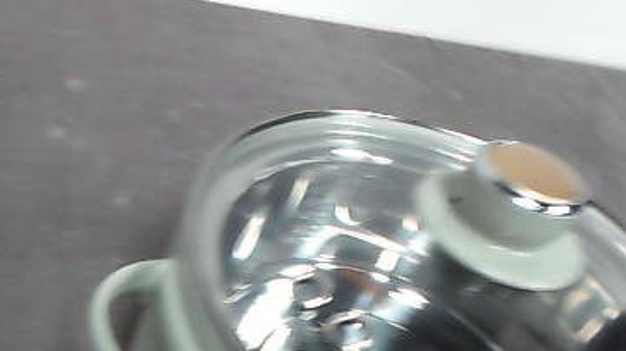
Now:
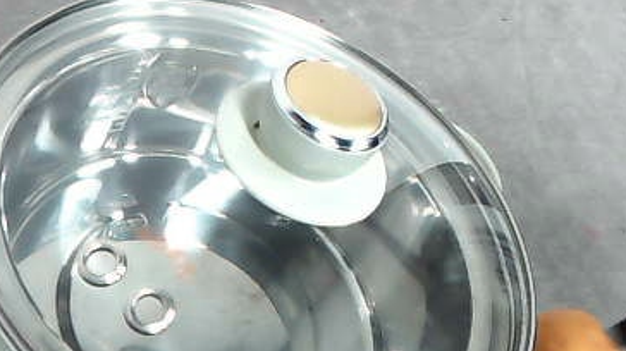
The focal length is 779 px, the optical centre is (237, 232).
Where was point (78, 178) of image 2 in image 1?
[281, 275]
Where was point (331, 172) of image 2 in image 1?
[525, 240]
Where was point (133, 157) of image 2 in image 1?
[329, 266]
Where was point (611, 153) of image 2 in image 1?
out of view
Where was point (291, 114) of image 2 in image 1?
[493, 183]
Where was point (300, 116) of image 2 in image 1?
[502, 184]
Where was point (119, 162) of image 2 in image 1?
[317, 269]
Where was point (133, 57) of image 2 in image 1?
[341, 167]
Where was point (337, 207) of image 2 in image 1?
[535, 274]
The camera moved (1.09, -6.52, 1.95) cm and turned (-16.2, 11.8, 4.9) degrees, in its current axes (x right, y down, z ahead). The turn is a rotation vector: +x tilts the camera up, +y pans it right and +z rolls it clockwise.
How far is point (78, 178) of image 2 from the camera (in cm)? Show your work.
In image 1: (281, 275)
Lens distortion: small
Corrected for the turn = (281, 275) rotated by (16.2, -11.8, -4.9) degrees = (112, 53)
Shift in y = 53 - 178 = -125 px
Pixels from centre = 53 - 232 = -179 px
Depth = (focal length * move down - pixels from centre * move ahead) / shift = (779 * (-6.52) - (-179) * 1.95) / (-125) = (-5079.08 - (-349.05)) / (-125) = -4730.03 / (-125) = 37.8 cm
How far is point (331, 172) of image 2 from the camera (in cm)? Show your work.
In image 1: (525, 240)
Lens distortion: small
Corrected for the turn = (525, 240) rotated by (16.2, -11.8, -4.9) degrees = (351, 1)
Shift in y = 1 - 172 = -171 px
Pixels from centre = 1 - 232 = -231 px
Depth = (focal length * move down - pixels from centre * move ahead) / shift = (779 * (-6.52) - (-231) * 1.95) / (-171) = (-5079.08 - (-450.45)) / (-171) = -4628.63 / (-171) = 27.1 cm
